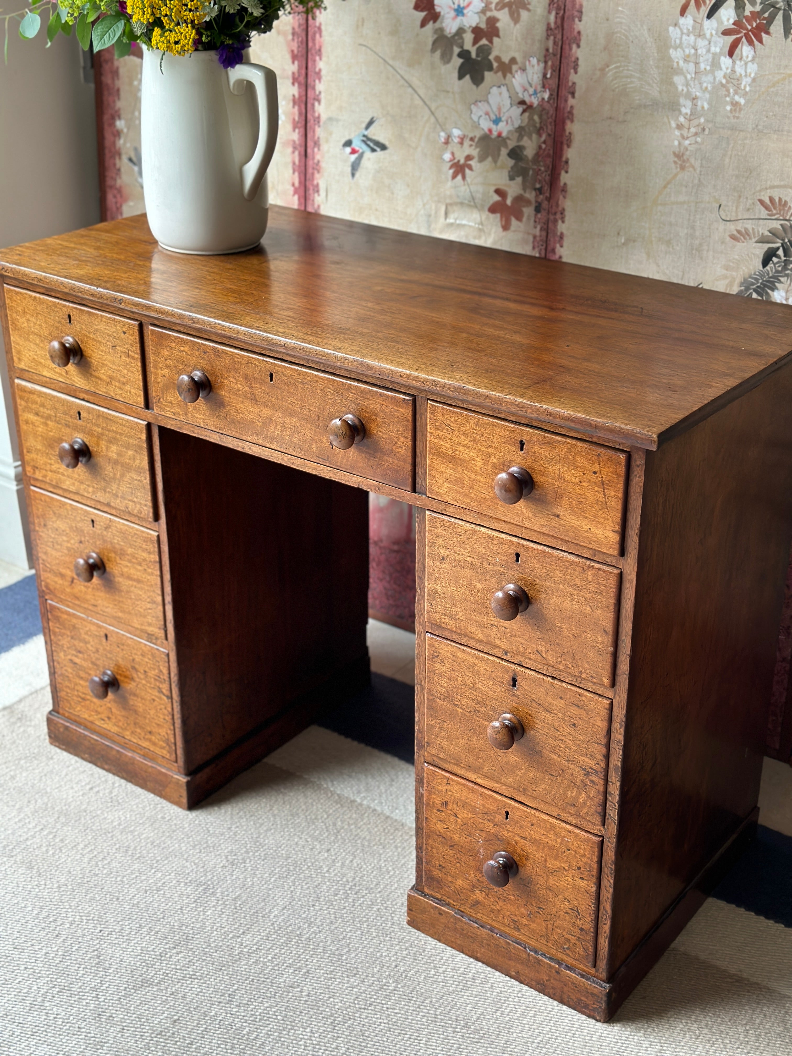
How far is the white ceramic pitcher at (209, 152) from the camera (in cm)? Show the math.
Edge pixels: (209, 50), (209, 254)
True size ≈ 30.7 cm
Apparent size = 254 - 50 = 204 px
Focal length ≈ 1130 px
Distance = focal length * true size / apparent size = 1130 * 30.7 / 204 = 170.1 cm
